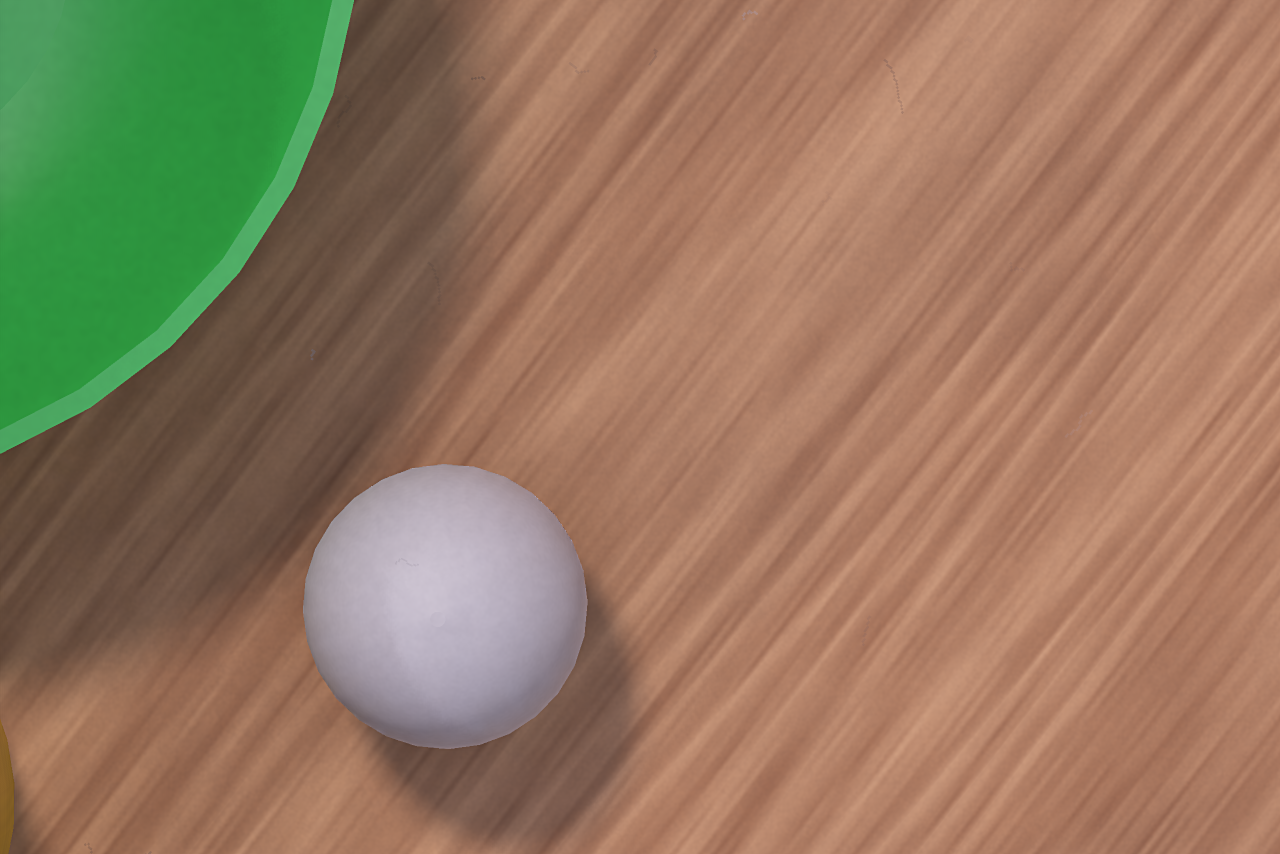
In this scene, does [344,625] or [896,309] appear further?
[896,309]

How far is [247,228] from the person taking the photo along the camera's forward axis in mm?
484

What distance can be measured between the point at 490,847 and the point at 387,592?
62mm

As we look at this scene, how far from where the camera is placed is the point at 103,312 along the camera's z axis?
50.7 centimetres

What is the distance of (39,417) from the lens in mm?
485

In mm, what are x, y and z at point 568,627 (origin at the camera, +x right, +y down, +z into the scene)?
(-11, 30, 509)

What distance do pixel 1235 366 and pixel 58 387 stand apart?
0.183 metres

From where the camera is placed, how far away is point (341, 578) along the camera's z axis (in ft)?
1.653

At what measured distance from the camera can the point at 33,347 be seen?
0.509 meters

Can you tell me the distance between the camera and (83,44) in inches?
20.94

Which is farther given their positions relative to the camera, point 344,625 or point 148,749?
point 148,749

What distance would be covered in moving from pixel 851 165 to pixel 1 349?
13.4 cm

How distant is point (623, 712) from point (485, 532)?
0.053 m

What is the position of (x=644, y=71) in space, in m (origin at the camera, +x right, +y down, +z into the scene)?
(0.001, -0.056, 0.537)

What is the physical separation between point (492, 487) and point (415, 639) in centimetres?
2.7

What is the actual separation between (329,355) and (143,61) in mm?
54

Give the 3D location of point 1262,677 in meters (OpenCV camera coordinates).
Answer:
(0.098, 0.039, 0.541)

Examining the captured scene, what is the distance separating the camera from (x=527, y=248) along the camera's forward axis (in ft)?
1.766

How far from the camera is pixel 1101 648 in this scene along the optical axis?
0.541 meters

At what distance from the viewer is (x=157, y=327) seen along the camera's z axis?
1.593 feet

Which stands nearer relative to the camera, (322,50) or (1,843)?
(322,50)
